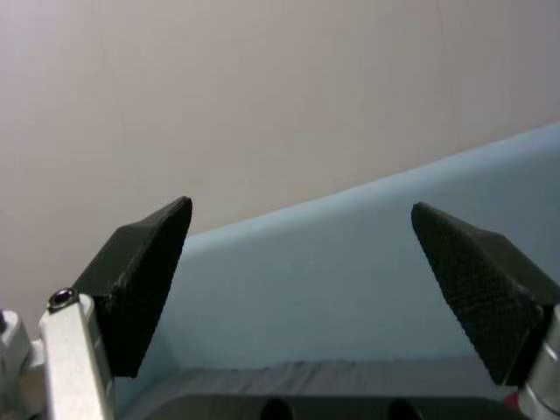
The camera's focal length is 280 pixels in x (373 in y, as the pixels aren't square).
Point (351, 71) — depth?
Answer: About 0.84 m.
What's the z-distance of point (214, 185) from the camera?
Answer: About 1.05 m.
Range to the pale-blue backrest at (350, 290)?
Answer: About 0.81 m.
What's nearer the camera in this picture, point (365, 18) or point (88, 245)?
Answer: Point (365, 18).
